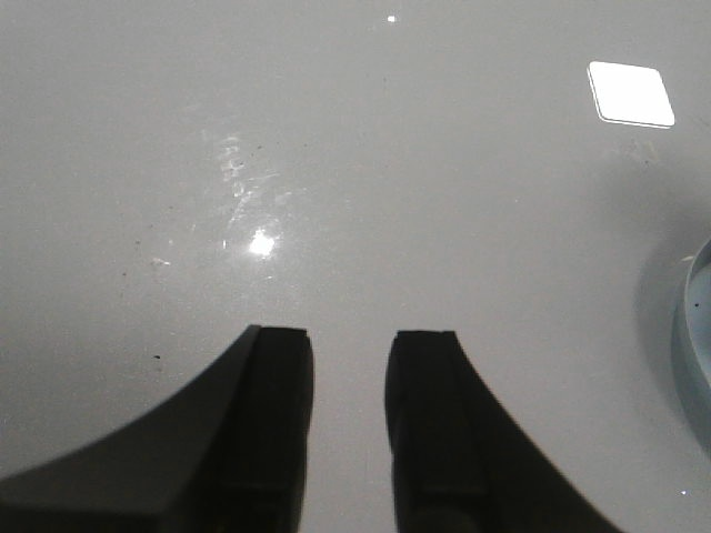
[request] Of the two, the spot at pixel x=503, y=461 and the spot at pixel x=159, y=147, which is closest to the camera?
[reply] spot at pixel x=503, y=461
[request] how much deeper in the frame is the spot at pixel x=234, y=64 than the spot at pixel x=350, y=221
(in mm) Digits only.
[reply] 57
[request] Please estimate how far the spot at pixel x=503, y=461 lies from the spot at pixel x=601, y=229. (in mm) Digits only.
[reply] 320
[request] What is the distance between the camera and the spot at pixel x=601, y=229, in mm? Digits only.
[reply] 361
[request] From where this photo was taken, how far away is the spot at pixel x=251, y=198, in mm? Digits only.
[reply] 338
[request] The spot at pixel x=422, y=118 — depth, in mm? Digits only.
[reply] 392
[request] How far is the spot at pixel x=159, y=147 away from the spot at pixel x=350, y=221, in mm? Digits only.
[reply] 131
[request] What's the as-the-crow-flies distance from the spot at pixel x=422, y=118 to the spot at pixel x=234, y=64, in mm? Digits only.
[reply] 141
